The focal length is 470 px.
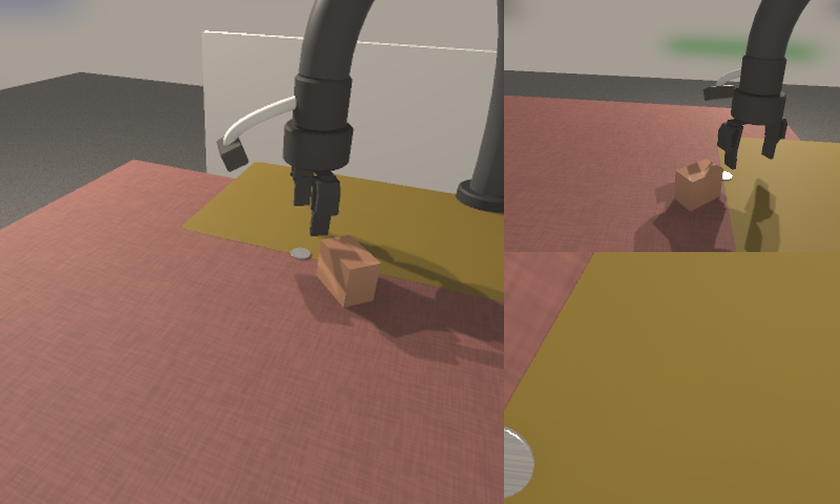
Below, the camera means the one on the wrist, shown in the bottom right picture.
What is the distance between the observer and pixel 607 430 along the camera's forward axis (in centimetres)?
13.3

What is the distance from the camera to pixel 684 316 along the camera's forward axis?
0.121 m

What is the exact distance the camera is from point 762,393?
0.438 ft

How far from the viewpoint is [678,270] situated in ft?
0.382

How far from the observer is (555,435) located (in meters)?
0.131

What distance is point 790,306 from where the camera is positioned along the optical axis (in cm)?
12.4

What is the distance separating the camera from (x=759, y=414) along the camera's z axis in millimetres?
136
